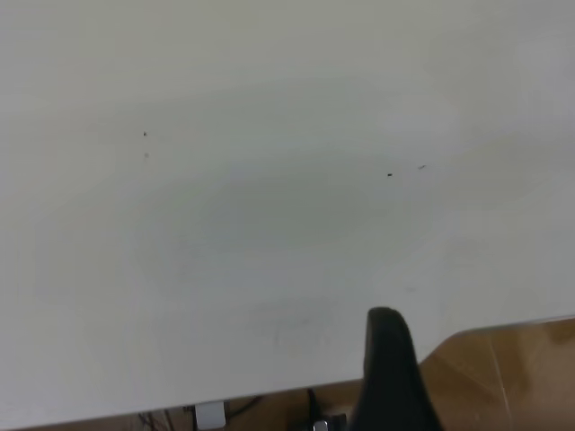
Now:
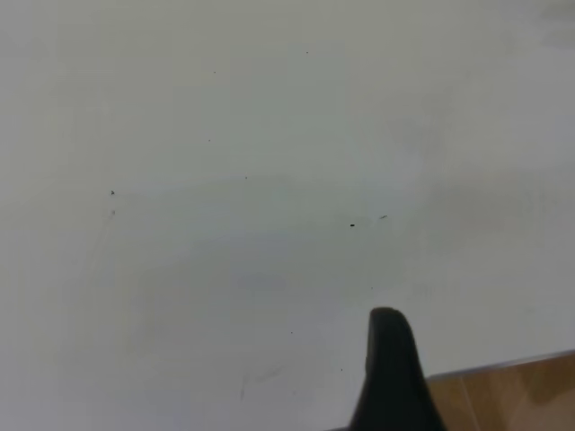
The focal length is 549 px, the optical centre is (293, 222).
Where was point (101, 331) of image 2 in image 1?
[138, 275]
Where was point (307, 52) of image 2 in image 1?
out of view
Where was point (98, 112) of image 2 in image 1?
[128, 48]
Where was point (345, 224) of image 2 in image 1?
[383, 174]
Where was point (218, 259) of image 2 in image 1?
[252, 207]
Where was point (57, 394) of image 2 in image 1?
[97, 335]
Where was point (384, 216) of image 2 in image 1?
[424, 167]
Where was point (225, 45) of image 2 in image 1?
out of view
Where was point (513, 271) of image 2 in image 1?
[556, 227]
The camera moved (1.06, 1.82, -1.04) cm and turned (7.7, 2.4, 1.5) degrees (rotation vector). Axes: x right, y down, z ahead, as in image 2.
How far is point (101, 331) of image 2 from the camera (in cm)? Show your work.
In image 1: (138, 275)
Lens distortion: small
Without the rotation = (138, 275) rotated by (-7.7, -2.4, -1.5) degrees = (111, 357)
Shift in y = 357 - 331 = 26 px
Pixels from centre = 357 - 222 = 135 px
Depth = (focal length * move down - pixels from centre * move ahead) / shift = (549 * 1.82 - 135 * (-1.04)) / 26 = (999.18 - (-140.4)) / 26 = 1139.58 / 26 = 43.8 cm
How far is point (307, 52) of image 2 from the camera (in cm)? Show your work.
In image 1: out of view, so can't triangulate
Depth by eye ≈ 55.9 cm
